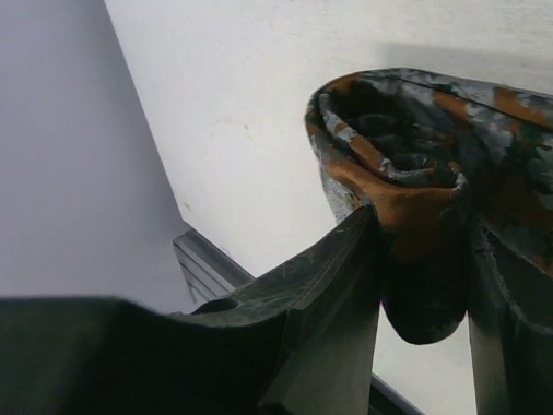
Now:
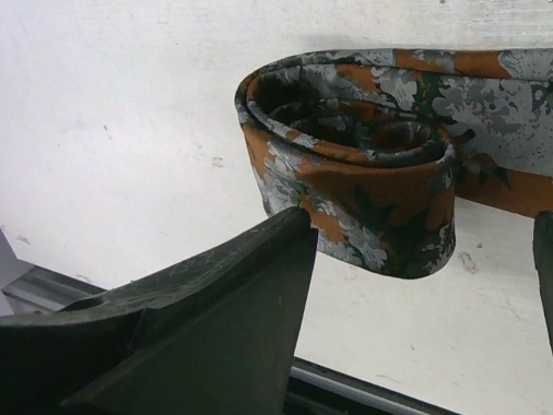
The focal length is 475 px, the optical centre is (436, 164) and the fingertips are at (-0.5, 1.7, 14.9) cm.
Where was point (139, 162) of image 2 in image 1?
[271, 164]
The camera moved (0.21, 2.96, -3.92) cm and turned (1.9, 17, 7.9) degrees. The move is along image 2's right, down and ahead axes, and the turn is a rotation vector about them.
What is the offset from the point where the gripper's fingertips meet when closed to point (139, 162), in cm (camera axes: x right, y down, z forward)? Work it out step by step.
Same point in image 1: (271, 164)
Lens distortion: small
Corrected for the turn = (271, 164) rotated by (-1.9, -17, -7.9) degrees = (92, 219)
Parallax in y = 219 - 162 = 57 px
Pixels from centre = 219 - 164 = 55 px
Depth = (focal length * move down - pixels from centre * move ahead) / parallax = (475 * 2.96 - 55 * (-3.92)) / 57 = (1406 - (-215.6)) / 57 = 1621.6 / 57 = 28.4 cm
Right of the camera ~ -18.0 cm
Down from the camera ~ -0.1 cm
From the fingertips = (right, down, depth) - fingertips = (-18.0, -0.1, 28.4) - (-0.5, 1.7, 14.9) = (-17.5, -1.8, 13.5) cm
Between the fingers? no
